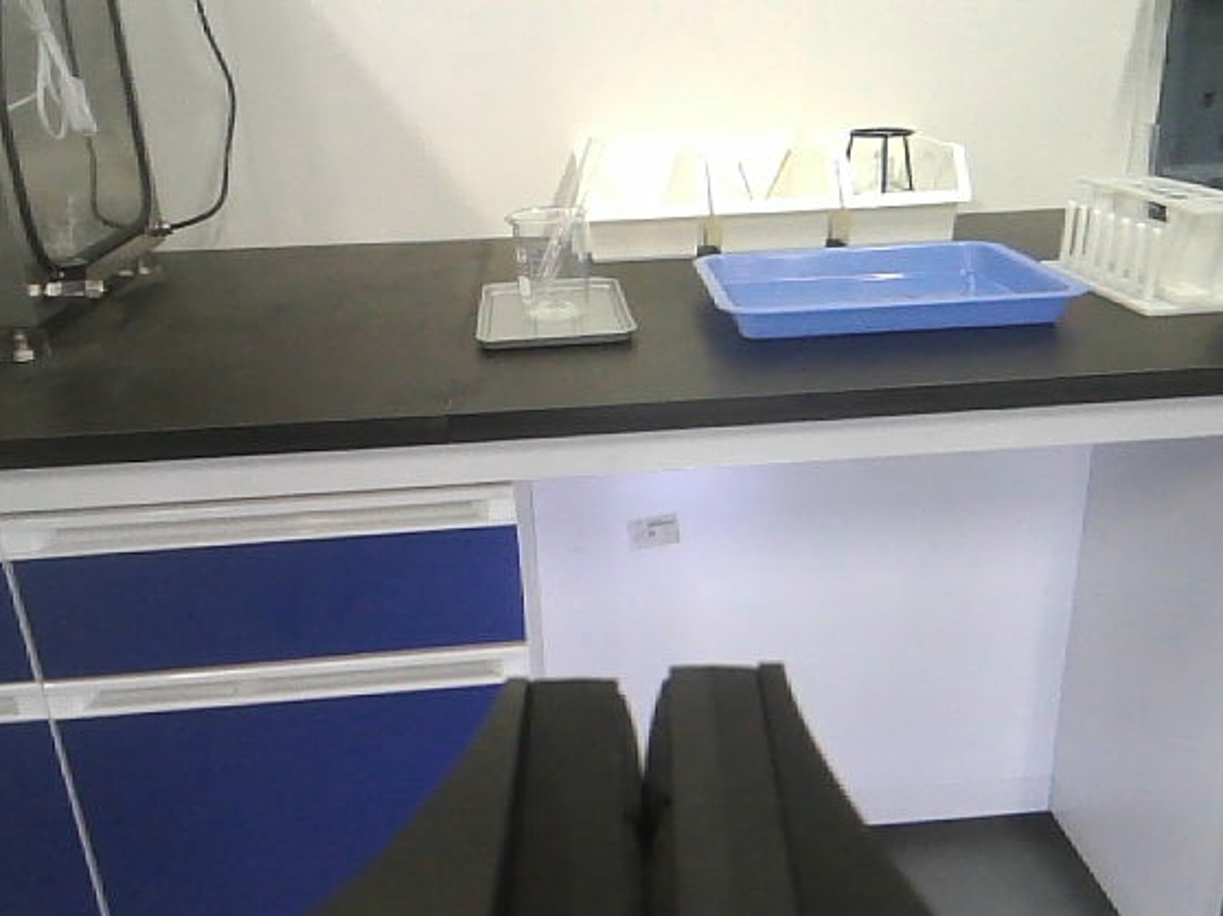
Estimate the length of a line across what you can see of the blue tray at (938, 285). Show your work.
Actual span ~ 32.6 cm
Endpoints: (712, 297), (1071, 278)
Span in the image = sqrt((1071 - 712)**2 + (297 - 278)**2) = 360 px
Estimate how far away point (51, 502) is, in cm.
81.3
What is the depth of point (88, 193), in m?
1.161
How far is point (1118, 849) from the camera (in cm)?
128.8
